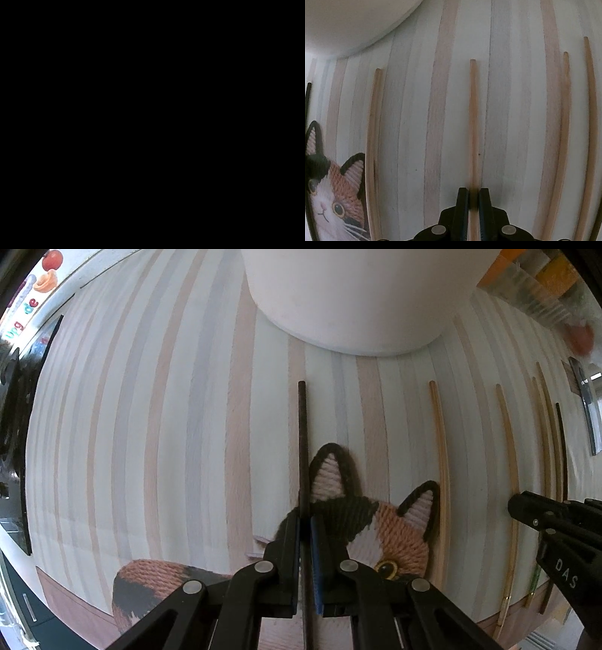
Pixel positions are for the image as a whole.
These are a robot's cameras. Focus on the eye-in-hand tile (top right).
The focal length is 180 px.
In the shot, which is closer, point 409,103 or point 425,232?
point 425,232

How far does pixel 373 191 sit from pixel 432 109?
0.265 ft

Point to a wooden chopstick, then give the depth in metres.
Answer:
(473, 122), 0.125 metres

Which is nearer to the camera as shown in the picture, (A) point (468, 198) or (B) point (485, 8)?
(A) point (468, 198)

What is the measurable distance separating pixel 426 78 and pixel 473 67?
0.035 m

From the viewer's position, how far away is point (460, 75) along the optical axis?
0.130 metres

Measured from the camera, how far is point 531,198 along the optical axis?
11.3 centimetres

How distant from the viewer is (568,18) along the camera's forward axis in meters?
0.121

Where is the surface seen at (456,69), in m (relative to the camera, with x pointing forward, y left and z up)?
(0.130, -0.001, 0.037)

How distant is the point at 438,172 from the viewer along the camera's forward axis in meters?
0.127

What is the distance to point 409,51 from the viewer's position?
13.8cm

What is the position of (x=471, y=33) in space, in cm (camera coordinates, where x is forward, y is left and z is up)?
(13.2, -1.2, 6.8)

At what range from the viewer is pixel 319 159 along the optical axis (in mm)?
143

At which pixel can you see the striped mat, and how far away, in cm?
[513, 93], 12.3 cm

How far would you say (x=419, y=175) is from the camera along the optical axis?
0.422ft

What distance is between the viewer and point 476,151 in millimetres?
123

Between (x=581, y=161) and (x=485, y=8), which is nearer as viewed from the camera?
(x=581, y=161)

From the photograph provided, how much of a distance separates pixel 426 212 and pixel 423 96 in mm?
85

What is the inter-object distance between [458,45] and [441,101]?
1.78 inches
